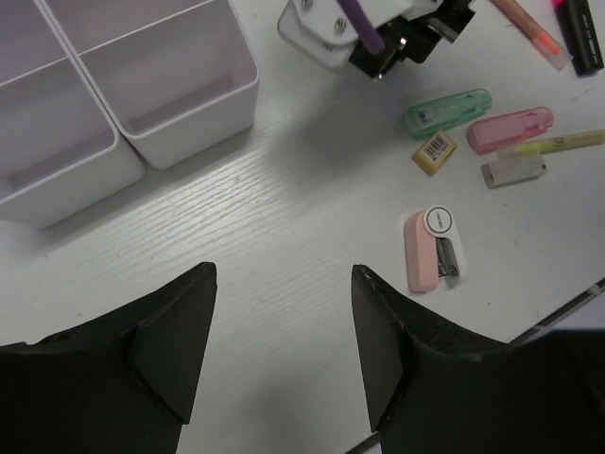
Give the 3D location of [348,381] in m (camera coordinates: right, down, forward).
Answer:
(0.042, 0.118, 0.289)

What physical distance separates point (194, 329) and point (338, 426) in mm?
213

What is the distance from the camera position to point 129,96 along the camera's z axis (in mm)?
256

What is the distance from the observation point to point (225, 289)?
0.286m

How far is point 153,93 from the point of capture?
26.8cm

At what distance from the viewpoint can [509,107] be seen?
34.3 cm

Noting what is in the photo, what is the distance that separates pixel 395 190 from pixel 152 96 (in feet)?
0.675

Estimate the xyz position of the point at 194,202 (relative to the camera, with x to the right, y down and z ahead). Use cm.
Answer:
(-7.9, -2.2, 29.2)

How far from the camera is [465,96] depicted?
32.7 centimetres

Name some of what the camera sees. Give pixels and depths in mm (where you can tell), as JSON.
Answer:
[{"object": "barcode", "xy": [434, 154], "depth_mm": 311}, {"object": "pink cap", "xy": [559, 2]}, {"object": "thin pink pencil", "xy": [528, 25], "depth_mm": 350}, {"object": "thin yellow stick", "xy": [558, 142], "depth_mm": 334}, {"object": "small grey block", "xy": [512, 170], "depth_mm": 322}]

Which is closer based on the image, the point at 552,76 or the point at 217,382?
the point at 217,382

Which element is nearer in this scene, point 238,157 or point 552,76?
point 238,157

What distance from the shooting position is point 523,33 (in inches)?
14.00

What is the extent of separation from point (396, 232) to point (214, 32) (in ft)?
0.667

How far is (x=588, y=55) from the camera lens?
35.0 centimetres

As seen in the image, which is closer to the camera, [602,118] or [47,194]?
[47,194]

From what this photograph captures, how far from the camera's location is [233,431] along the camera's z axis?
273 millimetres

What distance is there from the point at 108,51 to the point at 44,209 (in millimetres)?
111
